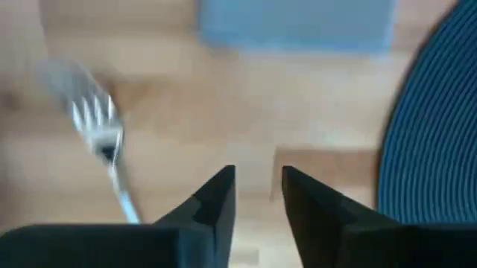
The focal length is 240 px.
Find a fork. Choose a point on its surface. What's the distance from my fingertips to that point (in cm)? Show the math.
Where the fingertips would meet: at (262, 177), depth ≈ 11.0 cm
Fork: at (71, 84), depth ≈ 14.8 cm
Forward = object depth − fingertip depth = 14.8 − 11.0 = 3.8 cm
Right of the fingertips ≈ -11.4 cm
Down from the fingertips ≈ -5.1 cm
Straight-line distance = √(forward² + right² + down²) = √(3.8² + (-11.4)² + (-5.1)²) = 13.1 cm
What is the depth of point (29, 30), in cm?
13.7
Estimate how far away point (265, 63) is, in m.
0.159
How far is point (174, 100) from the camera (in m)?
0.159
